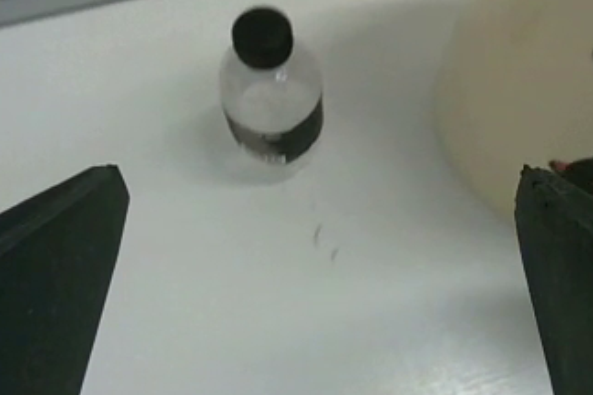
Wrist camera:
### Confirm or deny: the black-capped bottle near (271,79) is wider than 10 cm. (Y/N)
N.

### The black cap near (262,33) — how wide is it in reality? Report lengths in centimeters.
3.0 cm.

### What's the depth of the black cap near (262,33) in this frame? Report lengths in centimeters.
36.9 cm.

